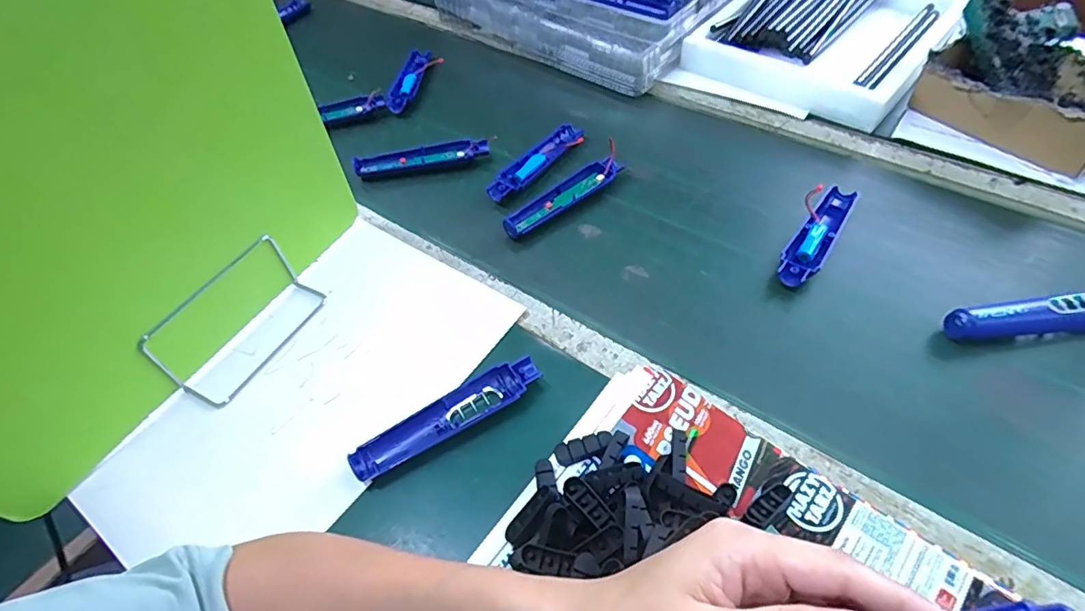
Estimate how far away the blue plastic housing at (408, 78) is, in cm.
84.0
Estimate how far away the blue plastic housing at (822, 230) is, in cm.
58.9
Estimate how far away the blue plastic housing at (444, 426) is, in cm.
47.2
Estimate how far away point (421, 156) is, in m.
0.706
